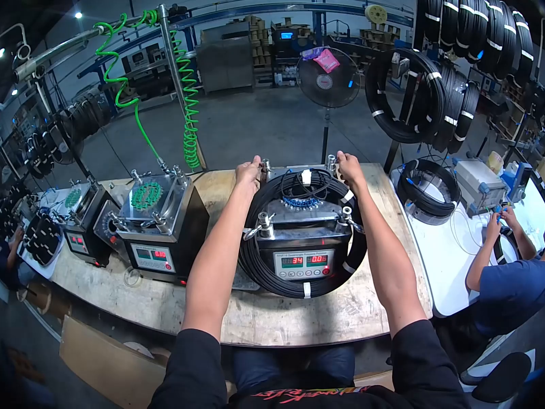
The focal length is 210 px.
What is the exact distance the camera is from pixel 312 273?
515 millimetres

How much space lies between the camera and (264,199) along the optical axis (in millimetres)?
450

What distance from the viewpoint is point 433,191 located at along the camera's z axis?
80.3 cm

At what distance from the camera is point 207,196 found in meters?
0.888

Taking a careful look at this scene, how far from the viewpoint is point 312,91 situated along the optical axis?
1.328 m

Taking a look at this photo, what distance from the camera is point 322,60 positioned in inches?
37.75

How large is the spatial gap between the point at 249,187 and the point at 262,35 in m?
5.754

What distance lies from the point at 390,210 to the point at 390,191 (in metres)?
0.105

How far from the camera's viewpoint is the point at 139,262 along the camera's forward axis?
556 mm

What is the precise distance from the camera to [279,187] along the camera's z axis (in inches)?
17.51

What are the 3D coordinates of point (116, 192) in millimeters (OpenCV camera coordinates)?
(-707, -41, 755)

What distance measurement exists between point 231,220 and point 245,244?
86mm

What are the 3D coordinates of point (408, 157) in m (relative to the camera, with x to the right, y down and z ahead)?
(1.603, -0.531, 2.039)

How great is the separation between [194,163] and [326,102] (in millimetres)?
1011

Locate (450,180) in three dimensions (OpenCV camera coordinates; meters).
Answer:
(0.839, -0.098, 0.718)

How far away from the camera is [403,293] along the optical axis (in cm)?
28.0

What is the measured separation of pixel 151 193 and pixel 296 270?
17.91 inches
